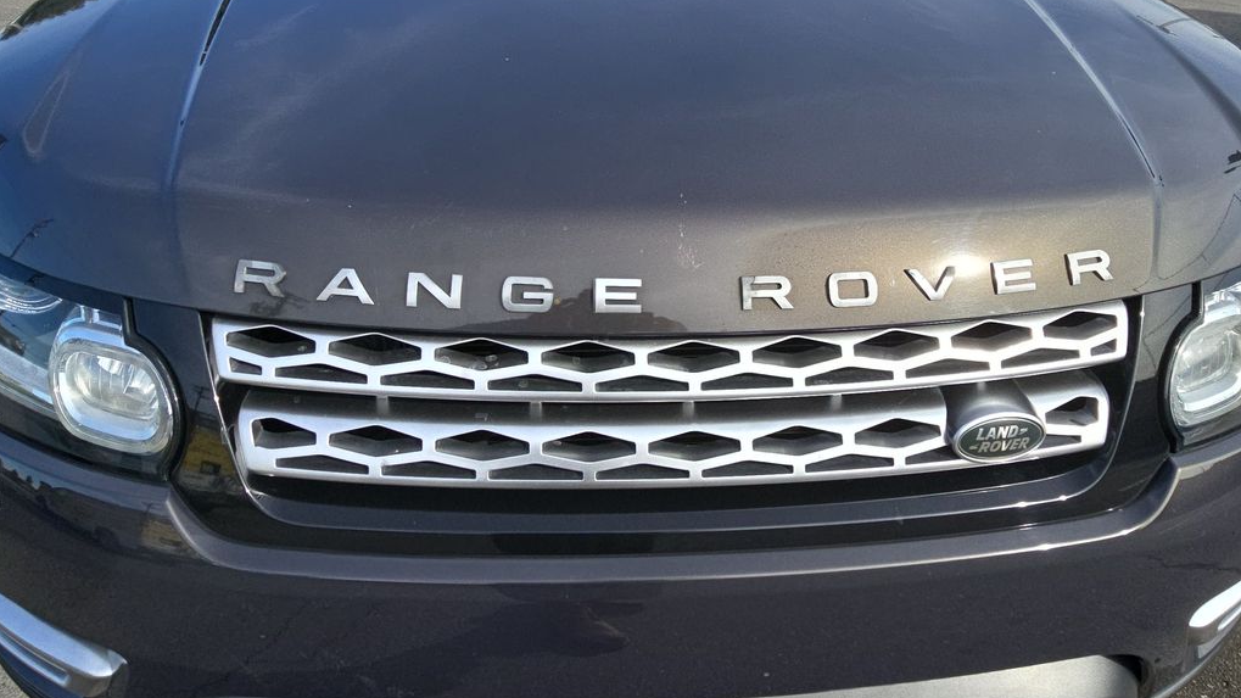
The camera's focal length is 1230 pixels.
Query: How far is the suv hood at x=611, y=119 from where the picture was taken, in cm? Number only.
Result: 155.2
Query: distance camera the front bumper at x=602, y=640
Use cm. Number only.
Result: 147.3
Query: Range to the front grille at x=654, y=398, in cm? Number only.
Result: 141.5
